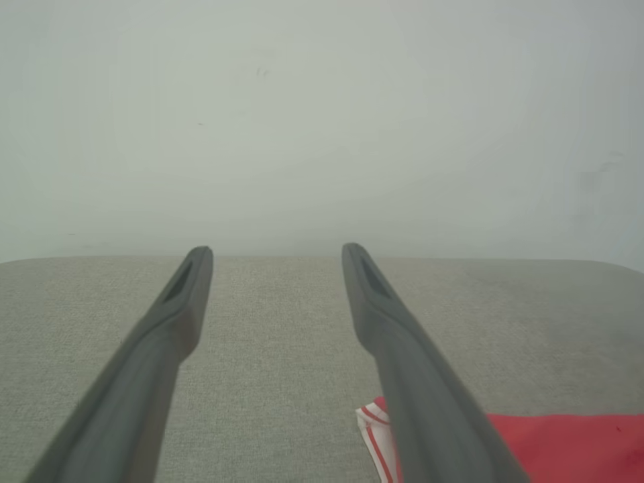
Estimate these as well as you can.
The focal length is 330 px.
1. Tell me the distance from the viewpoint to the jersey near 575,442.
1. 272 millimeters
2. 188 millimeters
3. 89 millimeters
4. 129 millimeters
1. 272 millimeters
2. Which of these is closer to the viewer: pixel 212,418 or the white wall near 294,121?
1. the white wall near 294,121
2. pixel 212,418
2. pixel 212,418
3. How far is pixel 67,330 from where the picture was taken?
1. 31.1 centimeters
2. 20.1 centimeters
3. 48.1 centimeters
1. 31.1 centimeters
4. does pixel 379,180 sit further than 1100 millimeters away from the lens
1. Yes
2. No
2. No
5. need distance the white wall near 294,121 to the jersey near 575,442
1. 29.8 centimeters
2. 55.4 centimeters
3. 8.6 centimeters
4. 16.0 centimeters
2. 55.4 centimeters
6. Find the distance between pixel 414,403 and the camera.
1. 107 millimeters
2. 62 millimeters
2. 62 millimeters
